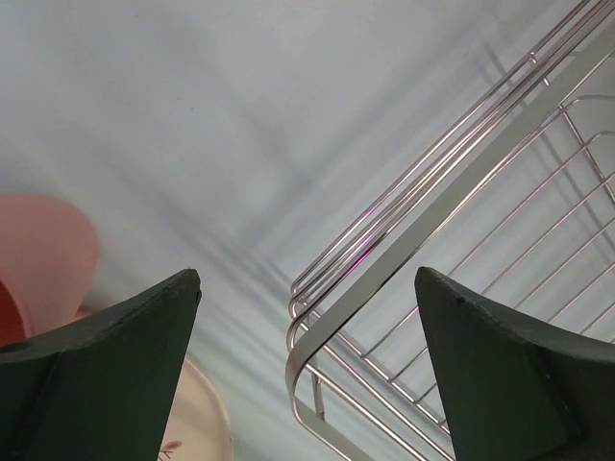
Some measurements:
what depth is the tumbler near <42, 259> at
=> approx. 14.3 cm
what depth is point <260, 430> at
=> approx. 26.7 cm
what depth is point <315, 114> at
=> approx. 22.2 cm
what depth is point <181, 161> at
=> approx. 21.3 cm
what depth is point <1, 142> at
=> approx. 19.3 cm
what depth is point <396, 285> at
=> approx. 26.2 cm
